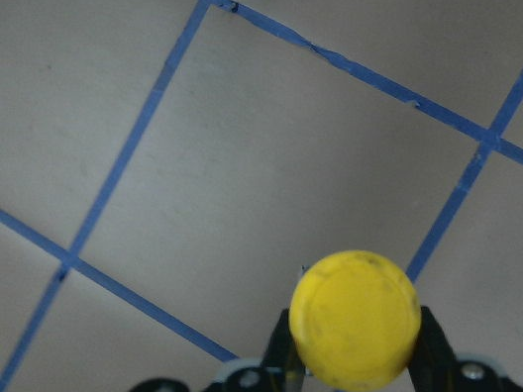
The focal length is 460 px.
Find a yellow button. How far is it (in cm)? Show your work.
Location: (355, 308)
Endpoints: (334, 386), (373, 253)
Span in pixels = √((373 - 334)² + (386 - 253)²) = 139 px
True span ≈ 4.0 cm
Distance = focal length · true span / span in pixels = 460 · 4.0 / 139 = 13.2 cm
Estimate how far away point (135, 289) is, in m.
0.363
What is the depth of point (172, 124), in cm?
35.6
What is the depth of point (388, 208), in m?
0.334
